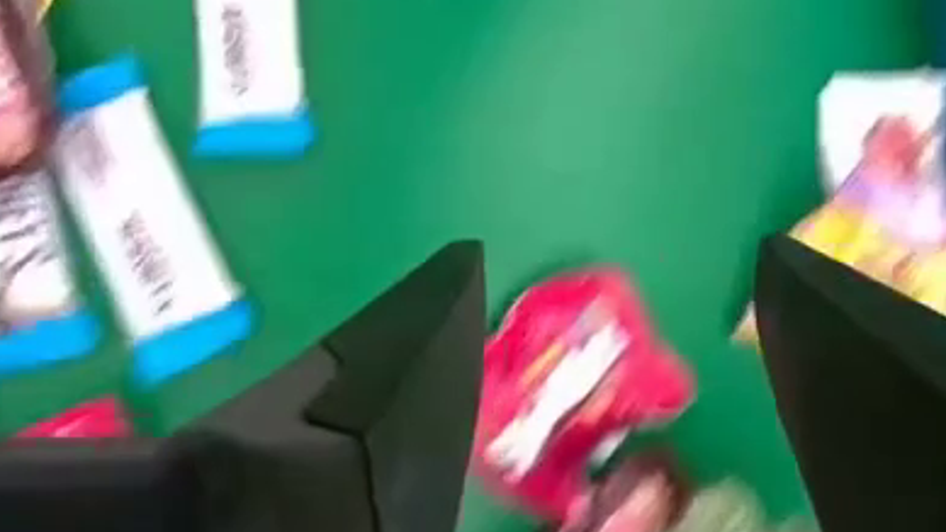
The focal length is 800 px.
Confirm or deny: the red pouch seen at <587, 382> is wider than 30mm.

yes

